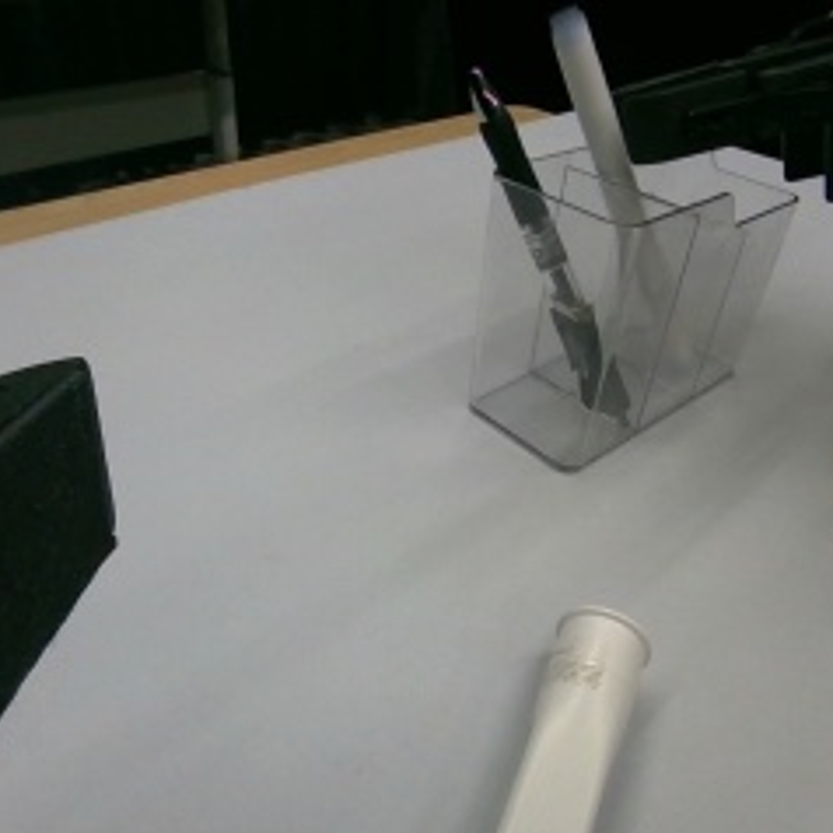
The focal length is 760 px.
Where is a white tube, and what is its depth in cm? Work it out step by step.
Pixel: (579, 719)
Edge pixels: (533, 718), (617, 743)
Apparent span = √((617 − 533)² + (743 − 718)²) = 88 px
True span ≈ 2.1 cm
Distance = focal length × true span / apparent span = 760 × 2.1 / 88 = 18.1 cm
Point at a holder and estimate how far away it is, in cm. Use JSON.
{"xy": [628, 316], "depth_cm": 26.1}
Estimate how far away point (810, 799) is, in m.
0.20
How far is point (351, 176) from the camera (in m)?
0.55
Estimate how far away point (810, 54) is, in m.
0.27
